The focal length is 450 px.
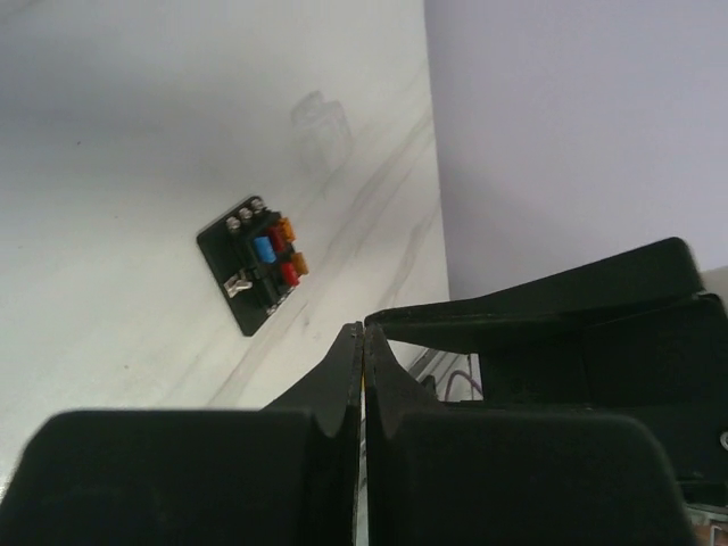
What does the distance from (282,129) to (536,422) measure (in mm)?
374

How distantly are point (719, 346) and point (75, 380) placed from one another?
281 millimetres

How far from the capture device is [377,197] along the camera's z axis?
0.53m

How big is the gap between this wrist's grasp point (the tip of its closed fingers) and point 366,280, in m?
0.35

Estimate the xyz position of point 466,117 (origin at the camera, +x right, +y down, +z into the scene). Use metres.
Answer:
(0.168, -0.256, 0.723)

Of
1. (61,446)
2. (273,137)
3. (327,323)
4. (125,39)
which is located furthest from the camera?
(327,323)

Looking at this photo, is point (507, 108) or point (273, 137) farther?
point (507, 108)

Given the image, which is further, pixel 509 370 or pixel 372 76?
pixel 372 76

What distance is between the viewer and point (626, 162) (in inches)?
25.72

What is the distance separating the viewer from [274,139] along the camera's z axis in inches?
14.31

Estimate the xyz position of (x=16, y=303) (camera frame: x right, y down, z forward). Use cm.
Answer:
(-15.8, 1.3, 20.1)

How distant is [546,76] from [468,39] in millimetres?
136

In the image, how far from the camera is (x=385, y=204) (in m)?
0.55

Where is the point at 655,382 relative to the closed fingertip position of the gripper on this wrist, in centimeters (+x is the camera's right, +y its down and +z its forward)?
(11.5, 2.2, 1.4)

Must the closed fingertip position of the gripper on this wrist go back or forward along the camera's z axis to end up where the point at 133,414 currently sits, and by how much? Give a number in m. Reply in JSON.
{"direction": "back", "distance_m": 0.115}

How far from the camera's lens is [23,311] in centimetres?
20.3

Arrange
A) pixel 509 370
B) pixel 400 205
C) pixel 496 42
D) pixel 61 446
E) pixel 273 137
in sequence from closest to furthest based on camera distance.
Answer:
1. pixel 61 446
2. pixel 509 370
3. pixel 273 137
4. pixel 400 205
5. pixel 496 42

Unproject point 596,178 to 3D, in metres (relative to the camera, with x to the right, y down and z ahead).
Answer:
(0.354, -0.148, 0.672)

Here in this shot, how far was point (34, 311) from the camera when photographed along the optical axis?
20.7cm

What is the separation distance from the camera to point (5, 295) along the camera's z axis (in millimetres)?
197

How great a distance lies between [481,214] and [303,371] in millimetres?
475

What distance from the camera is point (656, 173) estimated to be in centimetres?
64.1

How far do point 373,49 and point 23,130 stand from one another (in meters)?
0.41

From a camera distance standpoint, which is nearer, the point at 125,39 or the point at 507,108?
the point at 125,39

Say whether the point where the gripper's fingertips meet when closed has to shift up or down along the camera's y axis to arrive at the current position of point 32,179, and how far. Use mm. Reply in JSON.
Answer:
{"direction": "up", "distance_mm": 63}

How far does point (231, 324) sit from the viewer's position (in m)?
0.32

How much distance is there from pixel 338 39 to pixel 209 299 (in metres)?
0.31
